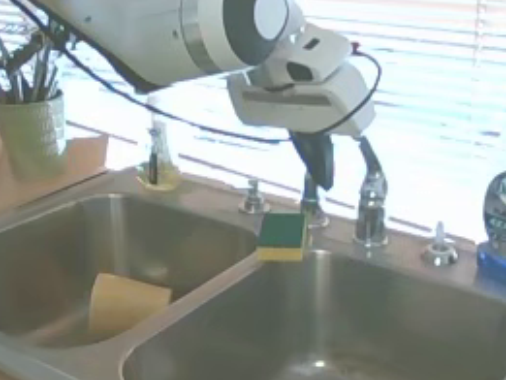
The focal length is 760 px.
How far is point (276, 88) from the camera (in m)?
0.856
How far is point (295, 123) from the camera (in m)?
0.894
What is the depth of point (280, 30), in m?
0.749
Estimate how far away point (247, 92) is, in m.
0.920
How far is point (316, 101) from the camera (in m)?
0.847
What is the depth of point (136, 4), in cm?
75.0
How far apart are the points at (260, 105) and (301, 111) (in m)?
0.067
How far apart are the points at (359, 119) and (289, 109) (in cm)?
9.6
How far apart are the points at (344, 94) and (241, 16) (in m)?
0.157
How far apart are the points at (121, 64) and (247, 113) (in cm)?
22.0
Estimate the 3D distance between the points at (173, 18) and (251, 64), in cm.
8.5
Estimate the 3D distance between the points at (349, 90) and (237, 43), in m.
0.156
